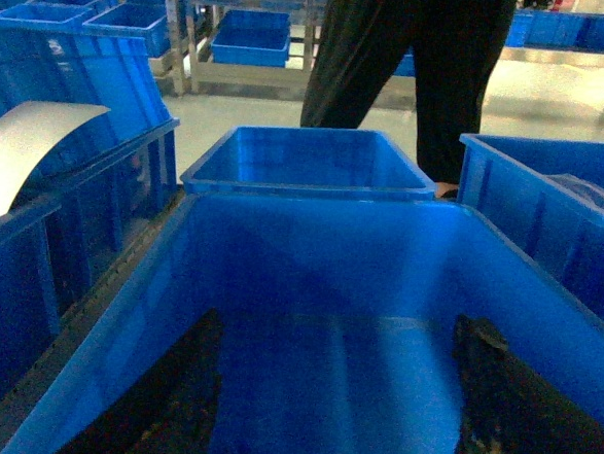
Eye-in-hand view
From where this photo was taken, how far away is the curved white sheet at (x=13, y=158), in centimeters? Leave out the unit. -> 39.2
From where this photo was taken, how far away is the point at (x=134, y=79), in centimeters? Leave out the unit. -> 71.5
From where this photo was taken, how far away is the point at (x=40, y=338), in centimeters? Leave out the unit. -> 42.9
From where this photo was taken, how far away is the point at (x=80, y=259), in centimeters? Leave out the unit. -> 50.4
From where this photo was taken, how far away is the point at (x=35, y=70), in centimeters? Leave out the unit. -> 47.6
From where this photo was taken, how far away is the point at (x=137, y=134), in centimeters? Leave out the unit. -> 68.4
